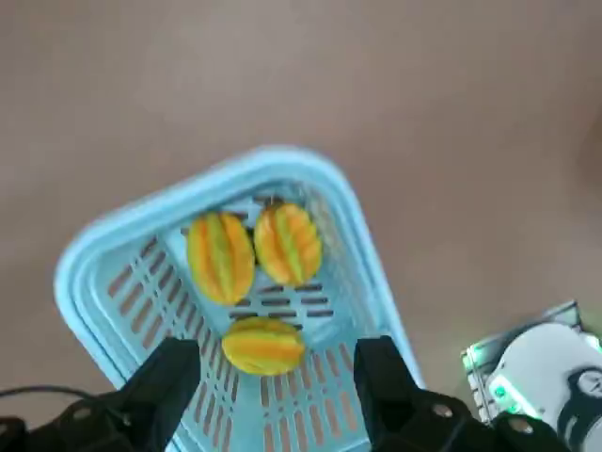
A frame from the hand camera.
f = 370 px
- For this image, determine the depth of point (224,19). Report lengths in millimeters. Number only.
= 374
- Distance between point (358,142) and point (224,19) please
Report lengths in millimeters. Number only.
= 196
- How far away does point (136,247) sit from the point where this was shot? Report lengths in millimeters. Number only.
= 362
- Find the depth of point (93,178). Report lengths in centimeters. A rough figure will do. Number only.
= 41
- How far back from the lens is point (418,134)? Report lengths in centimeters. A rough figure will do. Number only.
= 44
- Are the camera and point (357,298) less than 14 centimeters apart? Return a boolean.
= False
